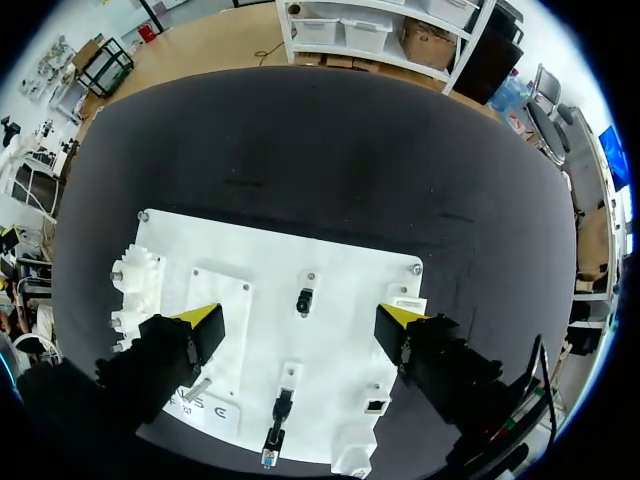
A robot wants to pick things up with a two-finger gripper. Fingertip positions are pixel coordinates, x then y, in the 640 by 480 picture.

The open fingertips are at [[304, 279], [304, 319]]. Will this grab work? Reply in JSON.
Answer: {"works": true}

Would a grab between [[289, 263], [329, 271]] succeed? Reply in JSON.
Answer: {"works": false, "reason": "misses"}

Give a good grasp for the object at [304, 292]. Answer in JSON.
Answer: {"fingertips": [[285, 296], [326, 301]]}

